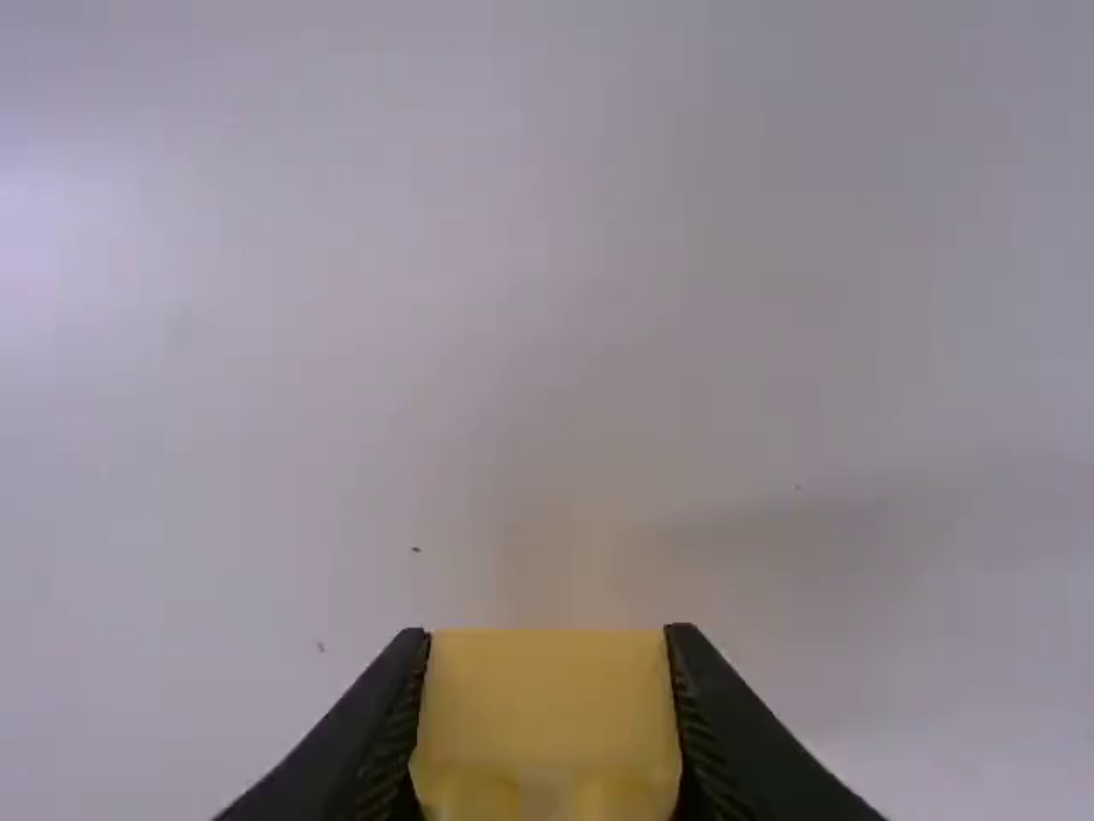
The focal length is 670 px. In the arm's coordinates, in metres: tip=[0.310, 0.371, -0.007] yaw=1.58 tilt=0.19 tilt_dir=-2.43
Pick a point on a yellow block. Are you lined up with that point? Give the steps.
Yellow block: at (547, 700)
Spot straight below the gripper: (553, 664)
Gap right in the picture ≈ 0.001 m
Gap up in the picture ≈ 0.004 m
Picture right, in the arm's axes = (cos(yaw), sin(yaw)) = (cos(1.58), sin(1.58)) = (-0.009, 1.000)
Picture up, in the arm's axes = (-sin(yaw), cos(yaw)) = (-1.000, -0.009)
Move = gap right × picture right + gap up × picture up = 0.001 × (-0.009, 1.000) + 0.004 × (-1.000, -0.009) = (-0.004, 0.001) m
New position = tip + move = (0.310, 0.371) + (-0.004, 0.001) = (0.306, 0.372) m
Length of the move = √((-0.004)² + 0.001²) = 0.004 m
Lined up (within 0.02 m)? 0.004 < 0.02, so yes
